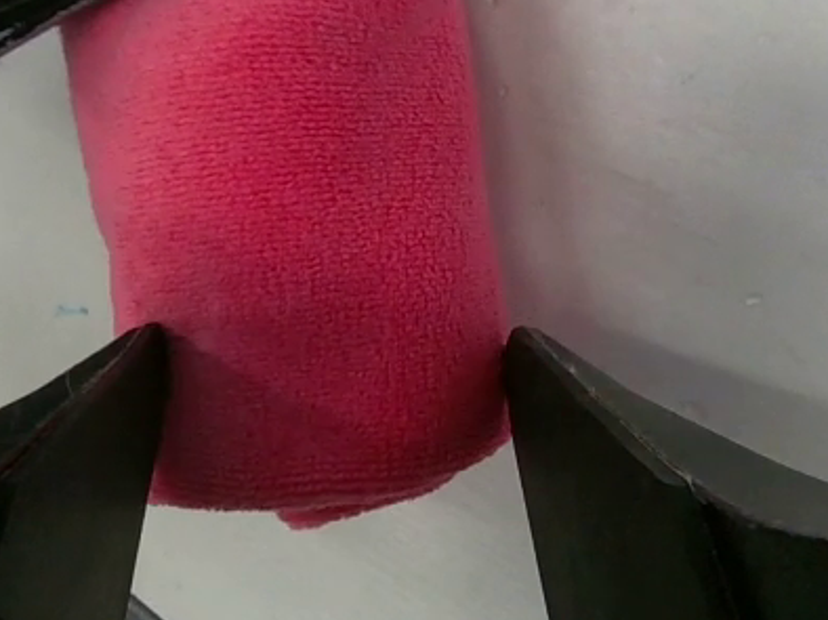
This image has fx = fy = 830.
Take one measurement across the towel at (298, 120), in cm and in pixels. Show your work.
Real size ≈ 7.3 cm
Opposite edges: (82, 145), (473, 100)
Size in pixels = √((473 − 82)² + (145 − 100)²) = 394 px
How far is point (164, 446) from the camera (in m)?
0.143
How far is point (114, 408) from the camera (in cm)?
11.5
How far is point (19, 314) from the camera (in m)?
0.271
